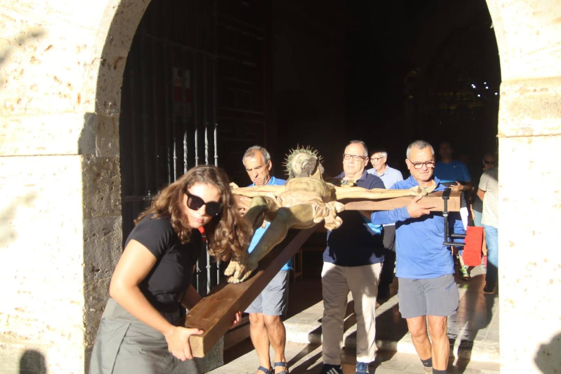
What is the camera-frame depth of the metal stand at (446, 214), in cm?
352.0
